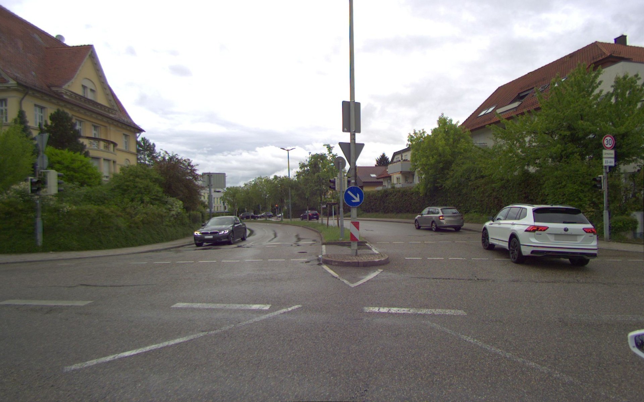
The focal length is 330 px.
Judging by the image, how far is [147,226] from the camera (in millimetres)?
17665

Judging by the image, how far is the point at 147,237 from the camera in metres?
17.3

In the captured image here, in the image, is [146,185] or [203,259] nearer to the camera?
[203,259]

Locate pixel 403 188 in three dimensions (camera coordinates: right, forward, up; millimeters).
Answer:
(8671, 36084, 1576)

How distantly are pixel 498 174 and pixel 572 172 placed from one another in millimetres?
5511

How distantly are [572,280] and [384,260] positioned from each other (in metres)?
4.10

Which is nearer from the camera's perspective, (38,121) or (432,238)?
(432,238)

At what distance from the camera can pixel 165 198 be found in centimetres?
2392

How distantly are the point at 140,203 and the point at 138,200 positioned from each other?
1045 millimetres

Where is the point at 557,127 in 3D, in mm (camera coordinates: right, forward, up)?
(13279, 18772, 4131)

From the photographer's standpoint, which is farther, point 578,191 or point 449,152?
point 449,152

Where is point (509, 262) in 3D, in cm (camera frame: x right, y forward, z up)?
(505, 901, -155)

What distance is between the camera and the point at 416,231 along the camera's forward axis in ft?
56.6

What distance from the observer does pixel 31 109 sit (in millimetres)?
23569

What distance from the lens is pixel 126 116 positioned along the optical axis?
35703mm

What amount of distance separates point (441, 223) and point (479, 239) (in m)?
5.36

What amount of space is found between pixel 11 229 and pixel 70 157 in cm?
1008

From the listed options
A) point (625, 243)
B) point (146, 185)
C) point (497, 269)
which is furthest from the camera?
point (146, 185)

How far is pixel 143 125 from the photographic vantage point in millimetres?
36257

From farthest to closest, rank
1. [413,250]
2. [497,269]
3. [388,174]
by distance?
[388,174], [413,250], [497,269]

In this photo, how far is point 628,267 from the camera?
27.6 ft

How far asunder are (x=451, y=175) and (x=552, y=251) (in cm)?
2005

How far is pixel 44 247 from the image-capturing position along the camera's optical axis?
12.3 m
